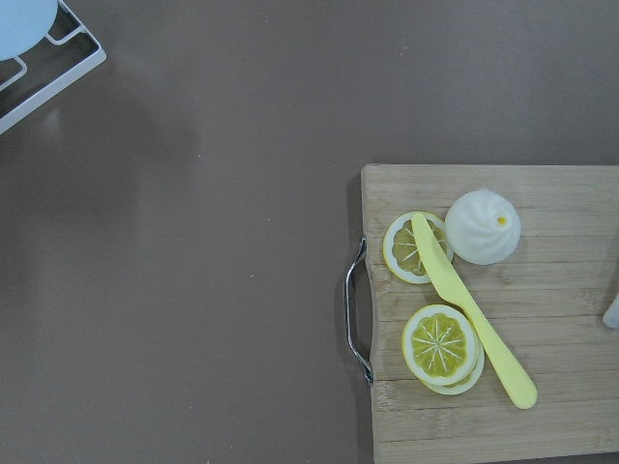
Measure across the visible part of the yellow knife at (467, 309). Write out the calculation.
Actual size ≈ 16.8 cm
Opposite edges: (412, 225), (530, 406)
Size in the image = √((530 − 412)² + (406 − 225)²) = 216 px
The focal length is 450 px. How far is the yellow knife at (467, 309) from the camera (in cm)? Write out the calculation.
Distance from the camera = focal length × actual size ÷ size in the image = 450 × 16.8 ÷ 216 = 35.0 cm
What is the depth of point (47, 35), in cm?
36.1
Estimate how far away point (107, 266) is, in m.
0.351
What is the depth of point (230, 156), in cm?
37.8
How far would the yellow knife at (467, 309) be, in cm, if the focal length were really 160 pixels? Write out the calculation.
Distance from the camera = focal length × actual size ÷ size in the image = 160 × 16.8 ÷ 216 = 12.4 cm
